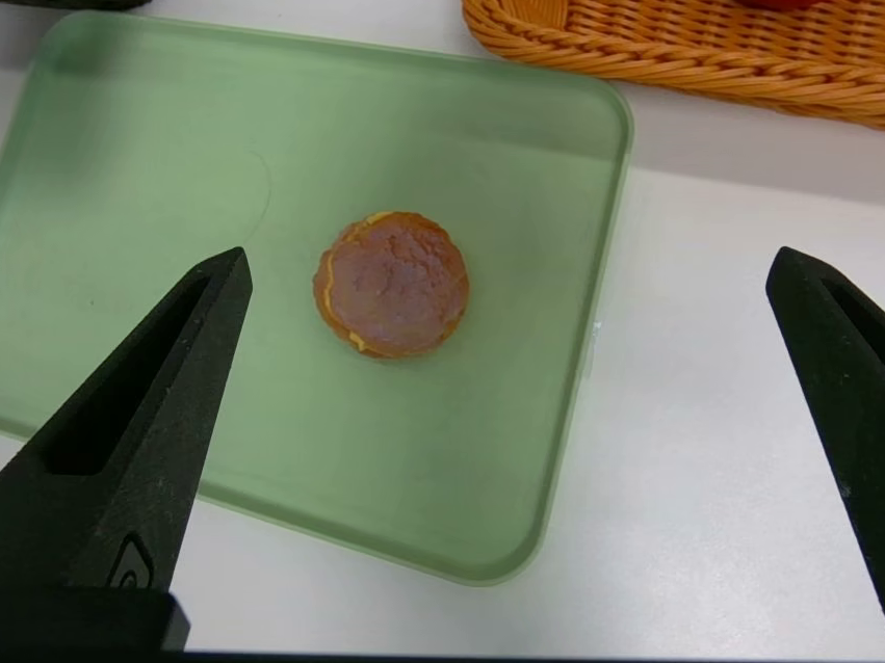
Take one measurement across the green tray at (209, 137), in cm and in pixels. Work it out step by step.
True size ~ 27.5 cm
Edge pixels: (222, 503), (341, 43)
Size in pixels = sqrt((341 - 222)**2 + (503 - 43)**2) = 475 px
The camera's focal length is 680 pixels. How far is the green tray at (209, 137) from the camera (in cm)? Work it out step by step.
Depth = focal length * true size / size in pixels = 680 * 27.5 / 475 = 39.4 cm
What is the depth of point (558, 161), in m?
0.37
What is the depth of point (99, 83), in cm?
43.7
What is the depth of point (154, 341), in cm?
9.0
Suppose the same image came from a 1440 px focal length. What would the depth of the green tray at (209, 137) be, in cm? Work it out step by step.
Depth = focal length * true size / size in pixels = 1440 * 27.5 / 475 = 83.4 cm
